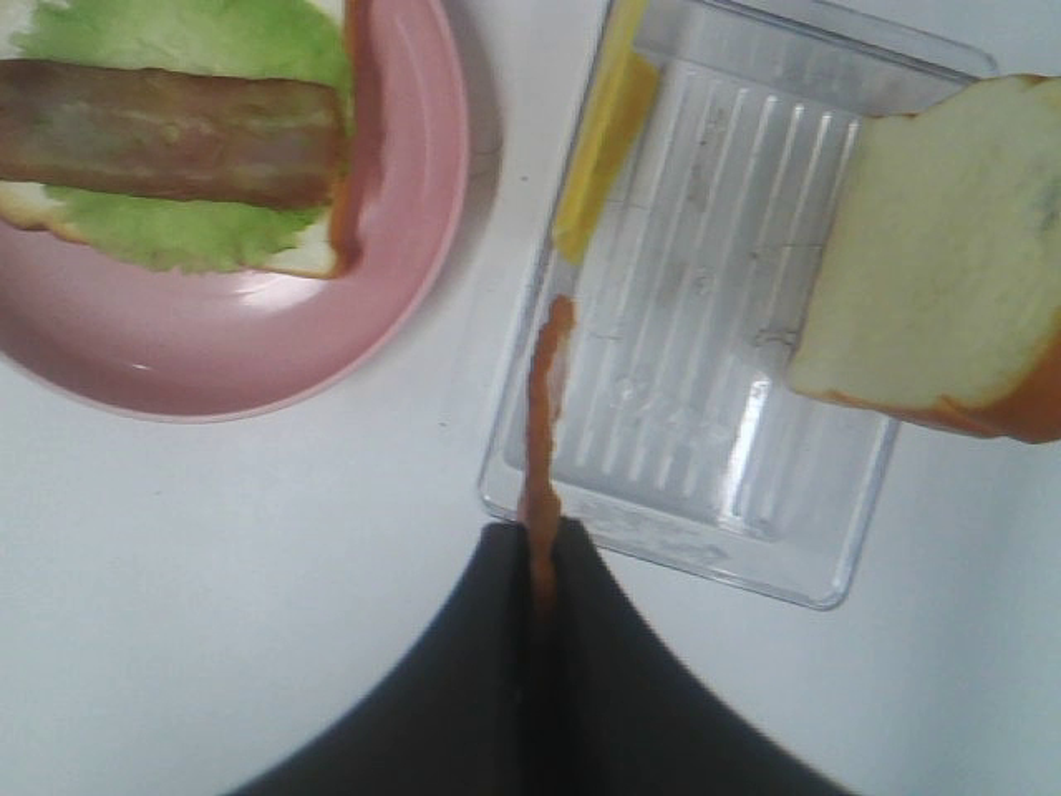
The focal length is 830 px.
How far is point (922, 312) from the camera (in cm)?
24.4
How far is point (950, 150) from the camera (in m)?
0.250
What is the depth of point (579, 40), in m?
0.317
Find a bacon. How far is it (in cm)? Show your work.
Location: (159, 133)
Opposite edges: (165, 197), (175, 73)
Apparent span = √((175 - 165)² + (197 - 73)²) = 124 px
Real span ≈ 4.2 cm
Distance from the camera = focal length × real span / apparent span = 830 × 4.2 / 124 = 28.1 cm
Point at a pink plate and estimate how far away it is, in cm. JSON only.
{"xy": [168, 347], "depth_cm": 31.8}
